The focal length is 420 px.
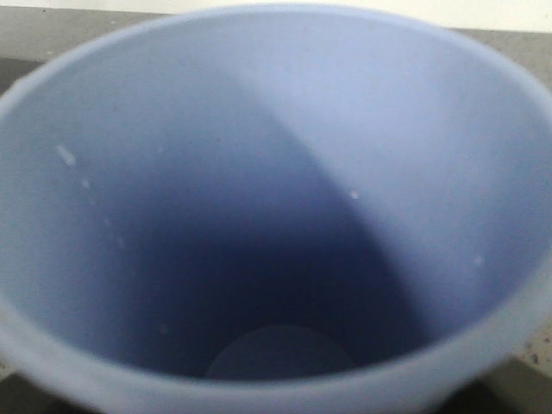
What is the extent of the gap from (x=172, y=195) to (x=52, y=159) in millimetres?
29

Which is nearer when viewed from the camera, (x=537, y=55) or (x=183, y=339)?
(x=183, y=339)

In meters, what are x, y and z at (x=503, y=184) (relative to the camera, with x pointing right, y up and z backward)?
(0.040, 0.002, -0.075)

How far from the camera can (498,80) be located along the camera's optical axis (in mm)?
77

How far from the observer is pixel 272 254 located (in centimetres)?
12.5

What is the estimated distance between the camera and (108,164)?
0.090 m

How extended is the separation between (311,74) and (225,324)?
0.270ft

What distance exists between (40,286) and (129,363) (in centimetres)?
3.3

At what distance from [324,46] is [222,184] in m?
0.041

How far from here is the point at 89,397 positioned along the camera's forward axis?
0.151ft

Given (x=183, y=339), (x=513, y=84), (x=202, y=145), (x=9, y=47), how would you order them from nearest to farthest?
(x=513, y=84) → (x=202, y=145) → (x=183, y=339) → (x=9, y=47)

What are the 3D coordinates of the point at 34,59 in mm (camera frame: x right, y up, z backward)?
(-201, 114, -350)

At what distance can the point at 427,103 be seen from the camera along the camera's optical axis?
88mm

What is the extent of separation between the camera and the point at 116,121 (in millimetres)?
89

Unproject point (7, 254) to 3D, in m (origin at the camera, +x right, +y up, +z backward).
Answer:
(-0.044, -0.009, -0.069)

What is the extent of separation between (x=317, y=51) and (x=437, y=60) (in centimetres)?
2.5

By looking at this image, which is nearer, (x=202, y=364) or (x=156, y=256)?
(x=156, y=256)

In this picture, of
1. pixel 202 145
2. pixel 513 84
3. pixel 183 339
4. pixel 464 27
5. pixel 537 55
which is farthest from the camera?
pixel 464 27

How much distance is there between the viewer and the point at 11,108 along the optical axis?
2.92 inches

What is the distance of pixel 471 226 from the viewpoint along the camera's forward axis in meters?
0.083

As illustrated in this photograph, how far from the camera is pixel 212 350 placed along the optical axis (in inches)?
5.31
